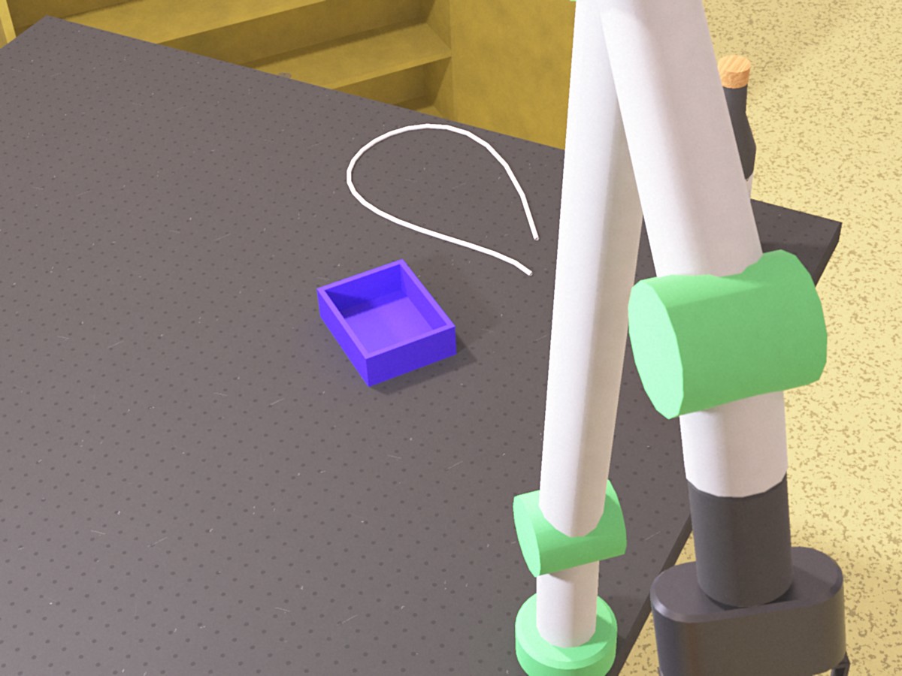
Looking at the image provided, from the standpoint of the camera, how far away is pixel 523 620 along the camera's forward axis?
3.688ft

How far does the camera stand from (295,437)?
132.9cm

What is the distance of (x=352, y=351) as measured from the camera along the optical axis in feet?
4.542

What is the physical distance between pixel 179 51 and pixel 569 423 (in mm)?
1100

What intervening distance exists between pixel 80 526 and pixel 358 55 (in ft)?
6.352

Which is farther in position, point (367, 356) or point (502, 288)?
point (502, 288)

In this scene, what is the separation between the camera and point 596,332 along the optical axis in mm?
851

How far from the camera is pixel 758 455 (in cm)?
62.5

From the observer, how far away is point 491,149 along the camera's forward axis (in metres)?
1.652

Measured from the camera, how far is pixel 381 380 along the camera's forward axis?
1378 mm

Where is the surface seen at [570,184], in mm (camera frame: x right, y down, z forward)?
(64, -83, 778)

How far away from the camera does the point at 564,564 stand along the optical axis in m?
1.023

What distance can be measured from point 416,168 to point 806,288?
1.068m

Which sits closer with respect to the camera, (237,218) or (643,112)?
(643,112)

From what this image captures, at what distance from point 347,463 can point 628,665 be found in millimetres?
985

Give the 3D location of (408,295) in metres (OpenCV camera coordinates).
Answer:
(-0.043, -0.043, 1.462)

